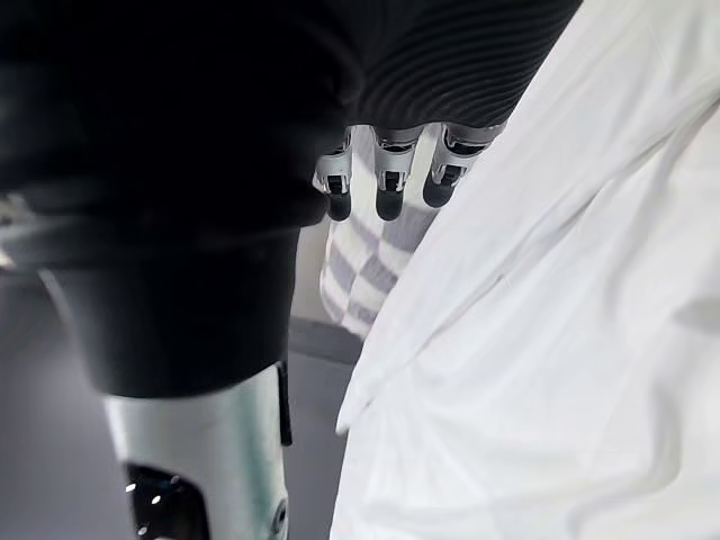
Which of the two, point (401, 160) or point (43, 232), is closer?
point (43, 232)

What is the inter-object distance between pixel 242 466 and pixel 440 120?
0.090 meters

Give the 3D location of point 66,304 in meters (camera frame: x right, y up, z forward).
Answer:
(-0.044, -0.003, 0.053)

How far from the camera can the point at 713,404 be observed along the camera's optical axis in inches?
5.06

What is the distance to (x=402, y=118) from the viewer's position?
0.083m

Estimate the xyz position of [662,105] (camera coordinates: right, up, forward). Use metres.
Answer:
(0.177, 0.102, 0.191)

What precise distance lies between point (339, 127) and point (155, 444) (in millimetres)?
63

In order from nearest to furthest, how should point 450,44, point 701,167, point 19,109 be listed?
point 19,109
point 450,44
point 701,167

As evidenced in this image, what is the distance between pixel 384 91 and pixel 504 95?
1.14 inches

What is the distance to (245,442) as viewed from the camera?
6.2 cm

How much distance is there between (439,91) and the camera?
0.246ft

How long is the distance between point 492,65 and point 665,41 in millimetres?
208

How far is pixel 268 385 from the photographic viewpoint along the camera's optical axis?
2.51 inches

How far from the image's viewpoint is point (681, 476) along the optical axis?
0.125m

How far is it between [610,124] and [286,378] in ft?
0.802

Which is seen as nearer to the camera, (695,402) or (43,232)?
(43,232)

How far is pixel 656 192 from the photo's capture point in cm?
19.4

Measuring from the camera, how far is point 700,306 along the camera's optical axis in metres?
0.152

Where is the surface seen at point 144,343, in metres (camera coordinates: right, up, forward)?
(-0.032, -0.009, 0.052)

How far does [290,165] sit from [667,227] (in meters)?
0.221

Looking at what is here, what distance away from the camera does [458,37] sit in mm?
62

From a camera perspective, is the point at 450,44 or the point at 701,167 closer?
the point at 450,44

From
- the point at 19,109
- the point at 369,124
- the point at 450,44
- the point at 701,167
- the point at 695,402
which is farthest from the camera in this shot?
the point at 701,167
